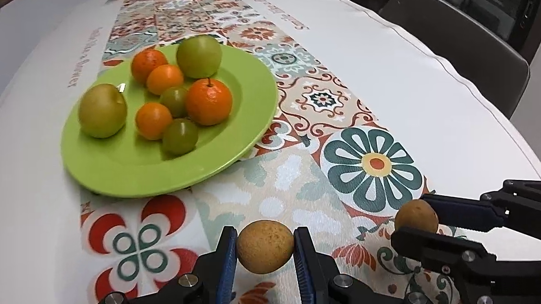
Starting from the centre of the picture, which direction leads away from the green plate near [124, 165], left or right? -> Right
If the camera pans steadily, which direction, right or left, makes the green plate near [124, 165] drop out of view soonest? -> Right
